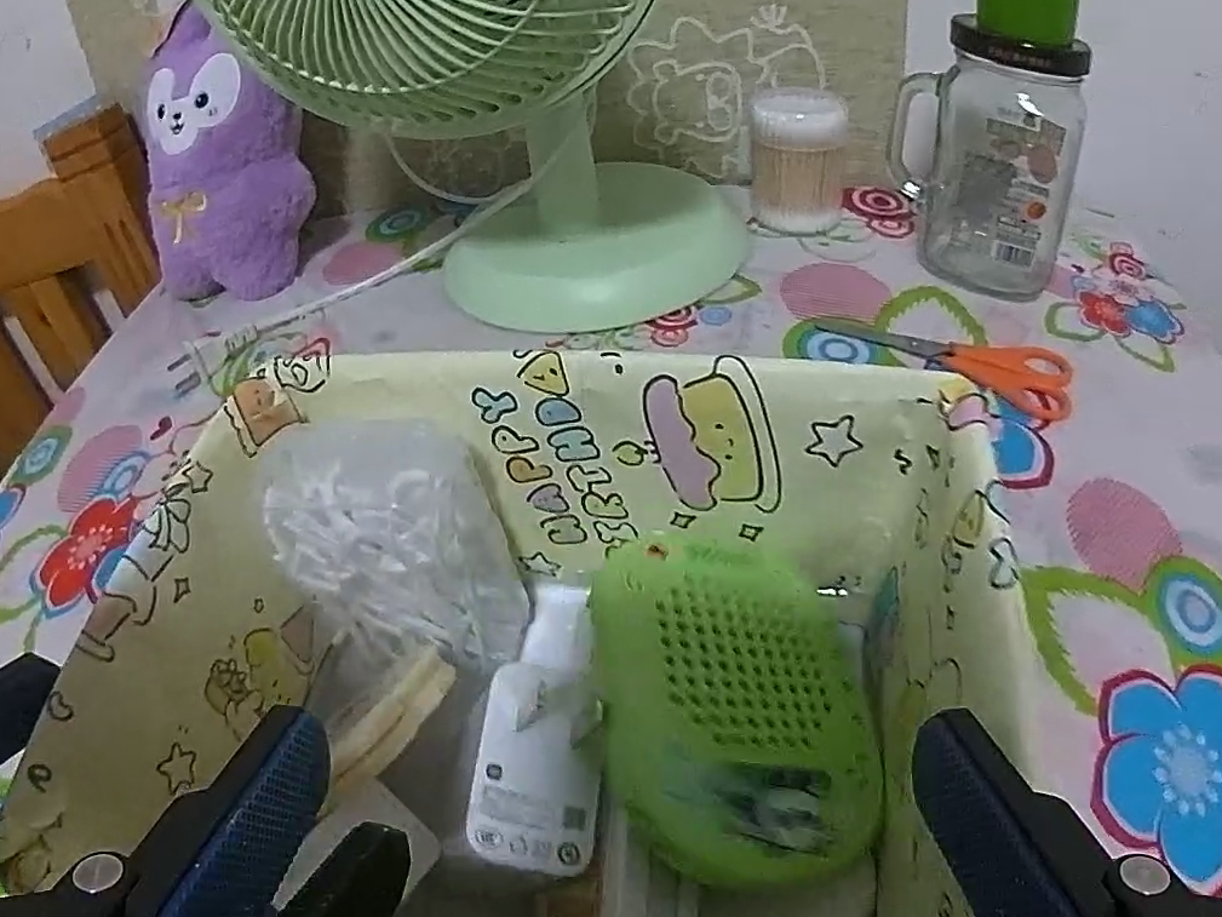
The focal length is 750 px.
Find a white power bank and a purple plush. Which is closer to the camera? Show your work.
White power bank: pixel (534, 745), depth ≈ 15.4 cm
Purple plush: pixel (219, 164), depth ≈ 37.4 cm
Comparison: 15.4 < 37.4
Closer: white power bank
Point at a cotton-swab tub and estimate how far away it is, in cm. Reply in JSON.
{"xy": [796, 160], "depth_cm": 37.3}
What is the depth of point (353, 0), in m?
0.211
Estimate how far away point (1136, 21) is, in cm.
32.4
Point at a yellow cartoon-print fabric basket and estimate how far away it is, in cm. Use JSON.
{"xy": [971, 550], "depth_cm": 13.6}
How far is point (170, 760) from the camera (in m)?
0.153
